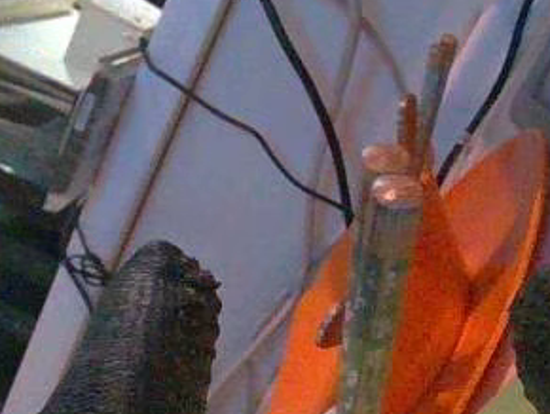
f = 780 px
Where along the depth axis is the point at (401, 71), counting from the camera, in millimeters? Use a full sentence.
The photo places the point at (401, 71) at a depth of 516 millimeters.

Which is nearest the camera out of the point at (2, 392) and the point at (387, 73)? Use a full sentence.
Of the point at (2, 392) and the point at (387, 73), the one in front from the camera's view is the point at (387, 73).

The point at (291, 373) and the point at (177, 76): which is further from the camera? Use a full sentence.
For the point at (291, 373) versus the point at (177, 76), the deeper object is the point at (177, 76).

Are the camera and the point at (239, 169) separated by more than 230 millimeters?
yes

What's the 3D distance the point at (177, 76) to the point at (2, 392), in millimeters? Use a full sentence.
Taking depth into account, the point at (177, 76) and the point at (2, 392) are 369 millimeters apart.

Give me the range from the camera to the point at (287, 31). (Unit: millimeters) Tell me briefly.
The point at (287, 31) is at a depth of 506 millimeters.

